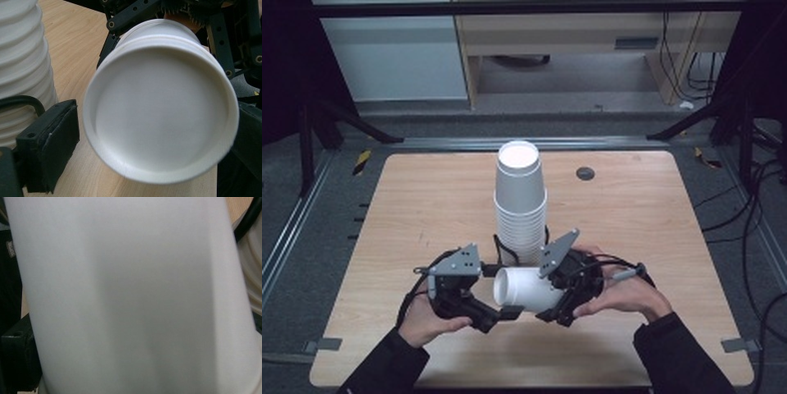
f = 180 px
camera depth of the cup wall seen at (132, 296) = 54 mm
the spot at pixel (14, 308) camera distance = 238 mm
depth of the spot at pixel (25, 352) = 62 mm
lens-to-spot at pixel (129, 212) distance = 50 mm
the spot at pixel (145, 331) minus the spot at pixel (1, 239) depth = -249 mm
